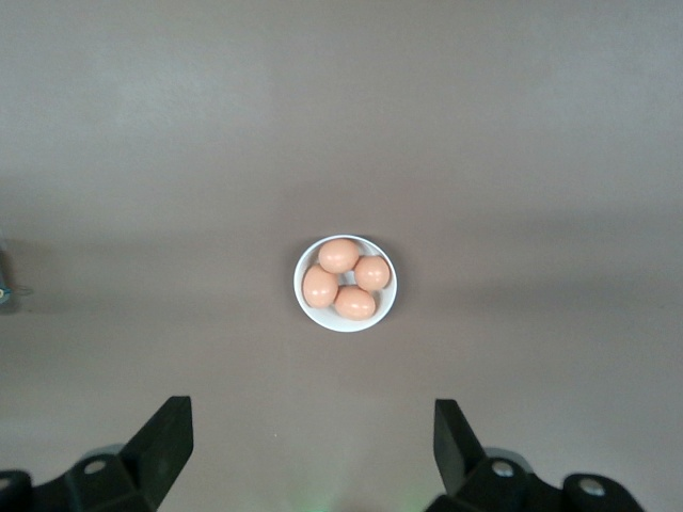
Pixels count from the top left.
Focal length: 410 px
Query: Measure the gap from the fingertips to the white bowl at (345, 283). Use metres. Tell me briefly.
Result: Around 0.350 m to the white bowl at (345, 283).
